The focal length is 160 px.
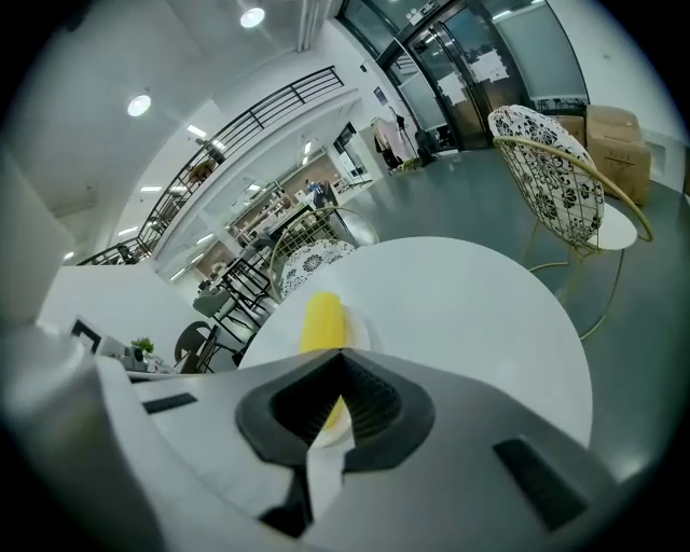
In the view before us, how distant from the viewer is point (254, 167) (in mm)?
3540

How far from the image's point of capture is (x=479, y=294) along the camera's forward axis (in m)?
0.146

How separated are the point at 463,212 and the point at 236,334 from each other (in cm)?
339.6

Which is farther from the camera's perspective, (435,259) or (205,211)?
(205,211)

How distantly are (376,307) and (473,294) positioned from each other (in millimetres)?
123

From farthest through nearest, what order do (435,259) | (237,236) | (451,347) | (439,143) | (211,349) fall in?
(237,236) > (439,143) > (211,349) > (435,259) > (451,347)

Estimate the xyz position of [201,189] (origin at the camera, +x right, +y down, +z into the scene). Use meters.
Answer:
(-3.528, -2.039, 2.995)

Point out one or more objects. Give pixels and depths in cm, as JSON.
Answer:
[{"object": "corn", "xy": [321, 321], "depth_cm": 17.9}]

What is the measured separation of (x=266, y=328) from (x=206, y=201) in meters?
4.722

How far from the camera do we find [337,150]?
4.788 meters

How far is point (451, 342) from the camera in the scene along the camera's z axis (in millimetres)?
135

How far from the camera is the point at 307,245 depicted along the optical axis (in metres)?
0.830

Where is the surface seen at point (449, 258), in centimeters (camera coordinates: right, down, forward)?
(14.4, -1.9, 20.2)

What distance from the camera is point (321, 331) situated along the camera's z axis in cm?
16.9

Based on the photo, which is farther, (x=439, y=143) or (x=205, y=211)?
(x=205, y=211)

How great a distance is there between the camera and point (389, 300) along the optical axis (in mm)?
220

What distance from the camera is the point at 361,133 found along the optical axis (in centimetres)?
366.9

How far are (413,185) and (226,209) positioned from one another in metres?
4.647
